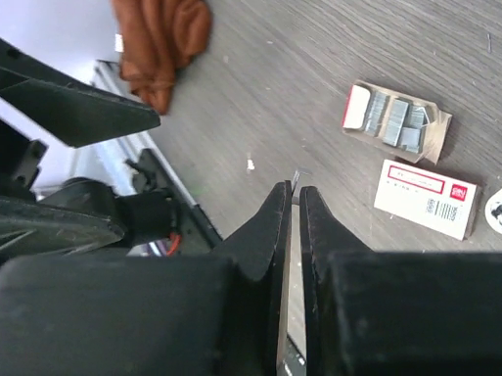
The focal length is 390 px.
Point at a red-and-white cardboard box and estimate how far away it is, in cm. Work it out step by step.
Pixel: (438, 202)
Edges: (378, 186), (474, 213)
Span in the image = √((474 − 378)² + (213 − 186)²) = 100 px
Physical span ≈ 6.9 cm
Distance = focal length × physical span ÷ span in the image = 390 × 6.9 ÷ 100 = 26.9 cm
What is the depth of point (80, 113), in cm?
21.8
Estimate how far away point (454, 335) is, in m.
0.030
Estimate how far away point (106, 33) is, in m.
0.613
